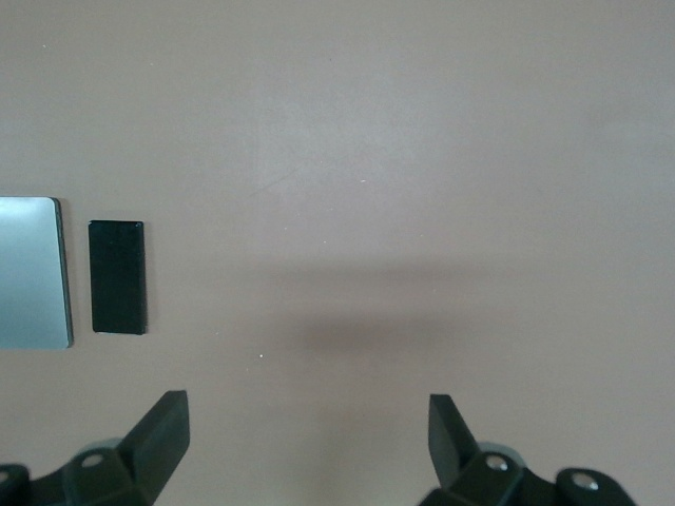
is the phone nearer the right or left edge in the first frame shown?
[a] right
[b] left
[b]
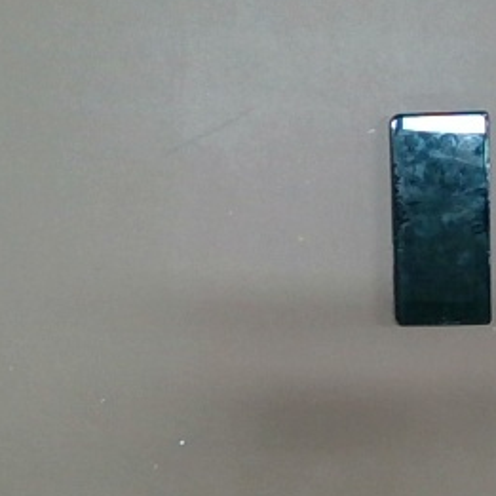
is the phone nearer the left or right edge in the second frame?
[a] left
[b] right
[b]
